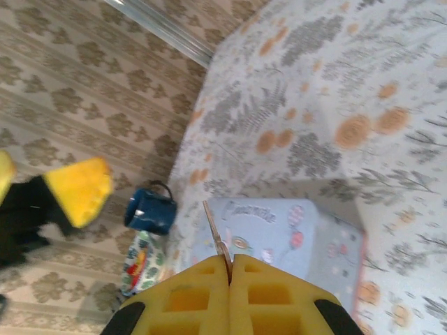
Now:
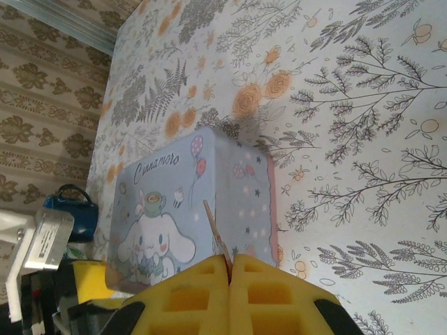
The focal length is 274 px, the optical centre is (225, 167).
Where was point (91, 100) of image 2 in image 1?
[182, 106]
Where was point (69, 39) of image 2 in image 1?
[174, 51]
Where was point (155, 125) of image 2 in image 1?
[246, 140]
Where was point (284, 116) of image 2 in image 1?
[396, 153]
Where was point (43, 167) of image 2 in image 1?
[134, 161]
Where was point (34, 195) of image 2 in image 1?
[124, 183]
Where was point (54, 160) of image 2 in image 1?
[144, 156]
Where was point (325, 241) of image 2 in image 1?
[433, 291]
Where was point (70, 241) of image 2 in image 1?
[150, 232]
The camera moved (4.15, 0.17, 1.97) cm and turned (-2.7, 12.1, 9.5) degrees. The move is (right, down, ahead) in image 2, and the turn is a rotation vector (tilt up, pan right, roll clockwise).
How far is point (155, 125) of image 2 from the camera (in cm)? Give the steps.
In image 1: (246, 140)
Lens distortion: small
Without the rotation = (246, 140) rotated by (2.7, -12.1, -9.5) degrees = (182, 128)
Parallax in x = 182 - 155 = 27 px
Pixels from centre = 182 - 225 = -43 px
Depth = (focal length × move right - pixels from centre × move ahead) / parallax = (274 × 4.15 - (-43) × 1.97) / 27 = (1137.1 - (-84.71)) / 27 = 1221.81 / 27 = 45.3 cm
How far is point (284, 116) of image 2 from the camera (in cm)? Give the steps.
In image 1: (396, 153)
Lens distortion: small
Without the rotation = (396, 153) rotated by (2.7, -12.1, -9.5) degrees = (320, 121)
Parallax in x = 320 - 284 = 36 px
Pixels from centre = 320 - 225 = 95 px
Depth = (focal length × move right - pixels from centre × move ahead) / parallax = (274 × 4.15 - 95 × 1.97) / 36 = (1137.1 - 187.15) / 36 = 949.95 / 36 = 26.4 cm
